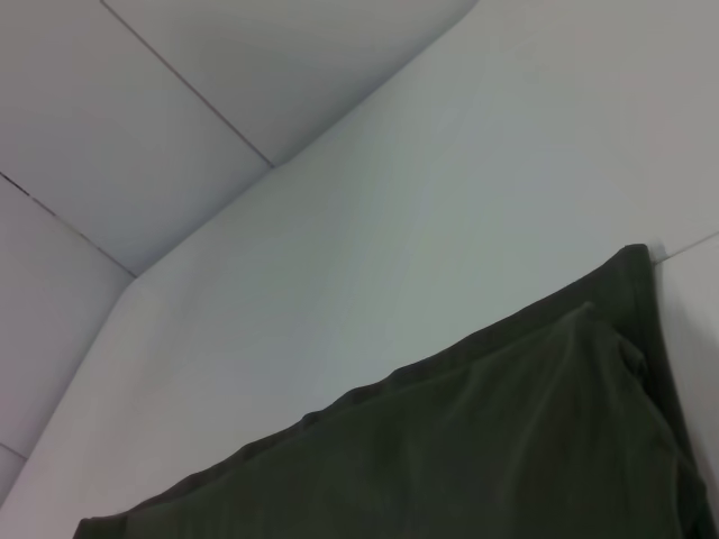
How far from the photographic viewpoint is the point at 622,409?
259 mm

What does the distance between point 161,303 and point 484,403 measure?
73.4 cm

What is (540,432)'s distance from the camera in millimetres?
288

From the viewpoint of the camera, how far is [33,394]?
3.323ft

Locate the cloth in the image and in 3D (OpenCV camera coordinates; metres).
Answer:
[506, 439], at (0.063, 0.076, 0.309)

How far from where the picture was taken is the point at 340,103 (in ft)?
3.054

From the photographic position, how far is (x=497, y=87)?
0.630 meters

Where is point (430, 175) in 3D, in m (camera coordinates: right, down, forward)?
(0.057, -0.086, 0.606)

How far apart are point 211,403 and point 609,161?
396mm

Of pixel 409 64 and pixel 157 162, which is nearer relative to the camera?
pixel 409 64

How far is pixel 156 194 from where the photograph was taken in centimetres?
109.5

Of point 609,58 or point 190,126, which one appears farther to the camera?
point 190,126

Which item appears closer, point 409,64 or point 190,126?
point 409,64

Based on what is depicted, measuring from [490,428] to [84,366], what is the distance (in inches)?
35.04

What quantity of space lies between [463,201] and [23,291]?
818 mm

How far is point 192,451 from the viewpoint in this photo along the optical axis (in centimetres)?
58.2

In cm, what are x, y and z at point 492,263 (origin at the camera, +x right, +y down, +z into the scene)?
(8.3, -0.6, 44.5)

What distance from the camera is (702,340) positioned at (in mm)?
294
